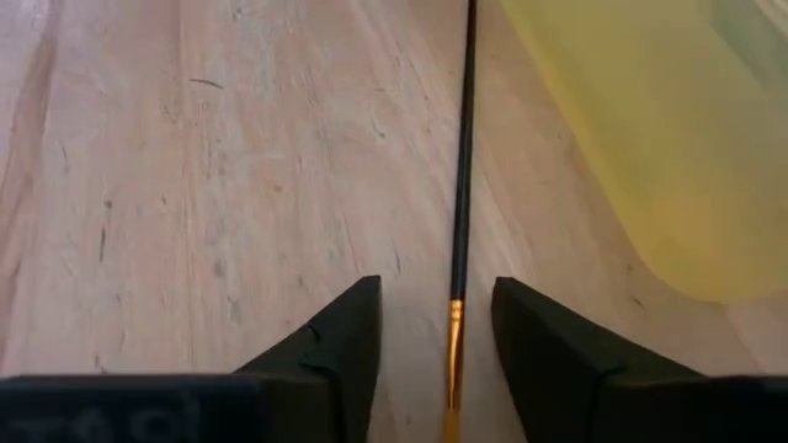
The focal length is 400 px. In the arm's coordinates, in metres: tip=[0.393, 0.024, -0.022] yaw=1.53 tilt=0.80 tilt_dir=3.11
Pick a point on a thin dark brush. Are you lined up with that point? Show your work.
Thin dark brush: pixel (462, 185)
Going straight down, the gripper lands at: (434, 292)
Offset right in the picture: about 0.006 m
Offset up in the picture: about 0.022 m
Picture right, in the arm's axes = (cos(yaw), sin(yaw)) = (cos(1.53), sin(1.53)) = (0.041, 0.999)
Picture up, in the arm's axes = (-sin(yaw), cos(yaw)) = (-0.999, 0.041)
Move = offset right * picture right + offset up * picture up = 0.006 * (0.041, 0.999) + 0.022 * (-0.999, 0.041) = (-0.022, 0.007) m
Goal = tip + move = (0.393, 0.024) + (-0.022, 0.007) = (0.371, 0.031) m
Distance to move = sqrt((-0.022)^2 + 0.007^2) = 0.023 m
Lined up (within 0.02 m)? 0.023 >= 0.02, so no
